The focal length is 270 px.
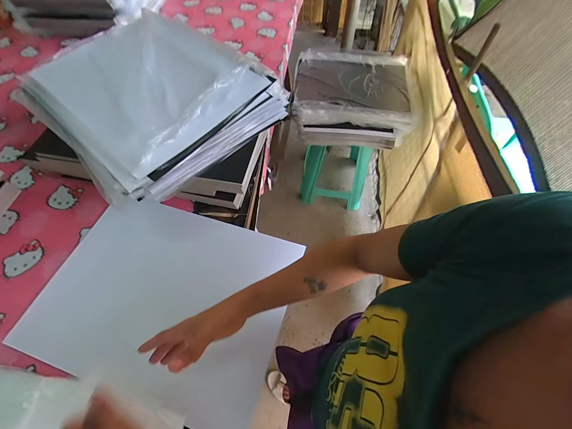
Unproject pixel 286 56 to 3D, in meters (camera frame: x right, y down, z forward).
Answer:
(0.003, -0.651, 1.116)

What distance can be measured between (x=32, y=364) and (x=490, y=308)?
2.446ft

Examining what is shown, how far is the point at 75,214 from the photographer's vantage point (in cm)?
69.8

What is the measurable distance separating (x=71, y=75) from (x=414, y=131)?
1.240 meters

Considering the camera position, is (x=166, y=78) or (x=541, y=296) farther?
(x=166, y=78)

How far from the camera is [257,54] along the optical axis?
1.090 metres

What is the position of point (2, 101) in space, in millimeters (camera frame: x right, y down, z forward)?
(-991, -395, 946)

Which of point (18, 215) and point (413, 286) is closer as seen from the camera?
point (413, 286)

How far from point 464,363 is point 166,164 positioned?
0.566 meters

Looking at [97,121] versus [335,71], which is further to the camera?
[335,71]

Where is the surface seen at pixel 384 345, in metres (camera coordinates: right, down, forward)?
(0.094, 0.125, 0.259)

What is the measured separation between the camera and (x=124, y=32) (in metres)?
0.791

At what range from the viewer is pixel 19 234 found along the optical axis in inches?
26.52

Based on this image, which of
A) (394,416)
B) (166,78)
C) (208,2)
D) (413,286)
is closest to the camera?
(394,416)

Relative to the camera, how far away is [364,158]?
61.19 inches

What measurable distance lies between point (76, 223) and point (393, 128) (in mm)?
1214

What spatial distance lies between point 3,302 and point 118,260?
0.266 meters

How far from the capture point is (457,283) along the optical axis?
0.756ft

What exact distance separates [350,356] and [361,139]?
1057 mm

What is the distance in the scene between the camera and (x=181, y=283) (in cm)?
61.6

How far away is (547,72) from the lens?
2.152 ft

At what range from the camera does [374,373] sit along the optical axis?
244mm

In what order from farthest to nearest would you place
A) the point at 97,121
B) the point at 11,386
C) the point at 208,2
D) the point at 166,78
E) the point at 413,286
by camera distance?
the point at 208,2 → the point at 166,78 → the point at 97,121 → the point at 11,386 → the point at 413,286
